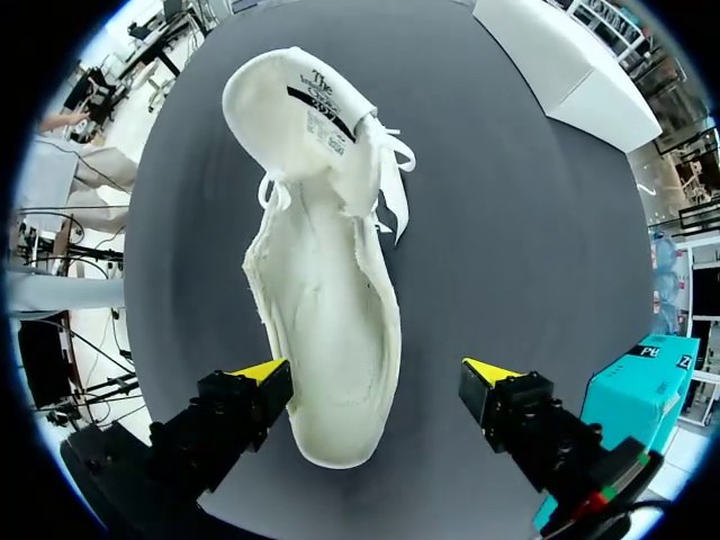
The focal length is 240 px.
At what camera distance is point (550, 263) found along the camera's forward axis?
0.718 ft

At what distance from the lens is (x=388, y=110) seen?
0.726ft

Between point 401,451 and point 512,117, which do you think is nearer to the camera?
point 401,451

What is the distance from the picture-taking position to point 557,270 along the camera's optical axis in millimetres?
219

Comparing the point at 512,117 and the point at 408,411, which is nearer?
the point at 408,411

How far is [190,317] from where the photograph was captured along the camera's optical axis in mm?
203

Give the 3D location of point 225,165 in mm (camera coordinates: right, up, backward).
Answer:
(-177, 130, -213)

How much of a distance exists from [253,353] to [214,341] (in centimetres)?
5.2

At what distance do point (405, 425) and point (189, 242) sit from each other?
31.1cm

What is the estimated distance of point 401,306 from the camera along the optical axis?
0.21 m

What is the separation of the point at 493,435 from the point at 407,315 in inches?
5.85

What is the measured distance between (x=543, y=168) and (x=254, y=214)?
0.35 m

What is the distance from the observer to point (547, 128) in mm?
229

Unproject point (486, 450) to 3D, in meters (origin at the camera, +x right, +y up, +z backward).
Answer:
(0.134, -0.212, -0.207)

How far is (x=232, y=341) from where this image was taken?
20.4cm

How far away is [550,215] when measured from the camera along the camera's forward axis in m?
0.22

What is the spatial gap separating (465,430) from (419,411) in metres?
0.07

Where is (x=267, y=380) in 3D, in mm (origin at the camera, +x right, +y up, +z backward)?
(-44, -42, -82)

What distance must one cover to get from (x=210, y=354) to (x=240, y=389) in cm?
19.9

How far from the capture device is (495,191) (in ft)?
0.72
